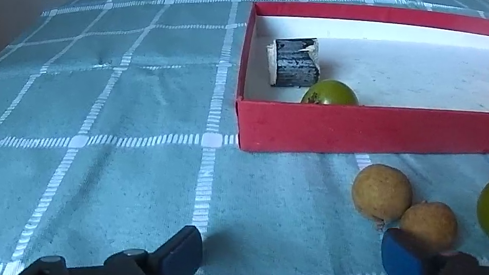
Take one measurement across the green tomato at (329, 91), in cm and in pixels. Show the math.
Actual size ≈ 2.8 cm
Edge pixels: (306, 91), (354, 92)
Size in the image = √((354 - 306)² + (92 - 91)²) = 48 px
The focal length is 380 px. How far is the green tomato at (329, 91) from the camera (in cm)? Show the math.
Depth = focal length · actual size / size in the image = 380 · 2.8 / 48 = 22.2 cm
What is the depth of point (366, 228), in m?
0.178
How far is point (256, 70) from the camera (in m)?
0.294
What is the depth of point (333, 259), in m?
0.162
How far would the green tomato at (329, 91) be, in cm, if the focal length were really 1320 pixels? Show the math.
Depth = focal length · actual size / size in the image = 1320 · 2.8 / 48 = 77.0 cm
